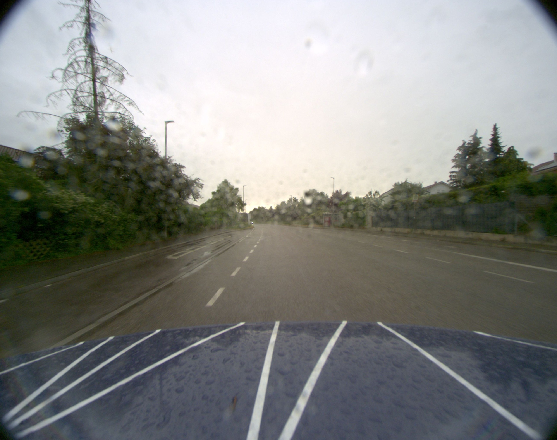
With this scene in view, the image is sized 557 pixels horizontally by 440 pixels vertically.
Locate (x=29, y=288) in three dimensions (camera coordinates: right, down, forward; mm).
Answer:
(-5594, 1535, 4433)

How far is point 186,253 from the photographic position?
9743 mm

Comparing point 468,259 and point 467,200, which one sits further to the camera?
point 467,200

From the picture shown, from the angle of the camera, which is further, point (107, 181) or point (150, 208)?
point (150, 208)

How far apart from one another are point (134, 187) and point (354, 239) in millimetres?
14879

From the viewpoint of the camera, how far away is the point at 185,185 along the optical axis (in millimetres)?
12709

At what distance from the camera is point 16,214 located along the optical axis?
19.3ft

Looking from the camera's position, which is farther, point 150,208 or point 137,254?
point 150,208

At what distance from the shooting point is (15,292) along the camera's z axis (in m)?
4.17

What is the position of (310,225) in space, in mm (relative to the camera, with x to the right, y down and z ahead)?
(6570, 1188, 40586)

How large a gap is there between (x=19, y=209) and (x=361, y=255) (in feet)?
42.5

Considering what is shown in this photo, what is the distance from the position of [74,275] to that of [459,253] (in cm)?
1400

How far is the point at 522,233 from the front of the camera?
9726 millimetres

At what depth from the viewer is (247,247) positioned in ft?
40.3

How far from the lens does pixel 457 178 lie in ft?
68.2

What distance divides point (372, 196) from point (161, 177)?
70.4 ft

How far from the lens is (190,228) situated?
18.1 meters

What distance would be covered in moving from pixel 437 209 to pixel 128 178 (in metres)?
20.7

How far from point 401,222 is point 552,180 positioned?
9475 millimetres

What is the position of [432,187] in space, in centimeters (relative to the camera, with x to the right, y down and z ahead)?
(4933, -1035, 6396)

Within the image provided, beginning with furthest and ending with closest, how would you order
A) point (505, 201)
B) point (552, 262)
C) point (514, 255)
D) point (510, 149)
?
point (510, 149) → point (505, 201) → point (514, 255) → point (552, 262)

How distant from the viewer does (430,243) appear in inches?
457

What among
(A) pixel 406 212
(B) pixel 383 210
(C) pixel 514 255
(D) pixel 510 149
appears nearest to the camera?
(C) pixel 514 255
